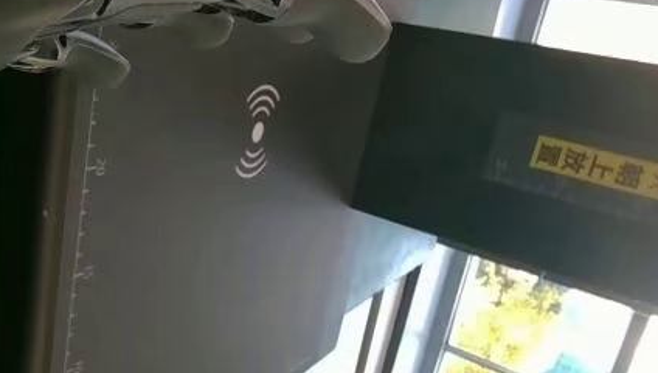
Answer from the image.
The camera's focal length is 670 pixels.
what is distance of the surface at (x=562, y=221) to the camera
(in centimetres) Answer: around 45cm
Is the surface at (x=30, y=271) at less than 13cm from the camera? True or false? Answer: false
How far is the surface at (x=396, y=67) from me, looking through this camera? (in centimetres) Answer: around 49cm
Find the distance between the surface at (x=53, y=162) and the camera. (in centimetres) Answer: around 24cm
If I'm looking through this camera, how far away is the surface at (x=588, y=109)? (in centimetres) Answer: around 43cm
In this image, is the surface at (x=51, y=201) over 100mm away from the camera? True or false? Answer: true
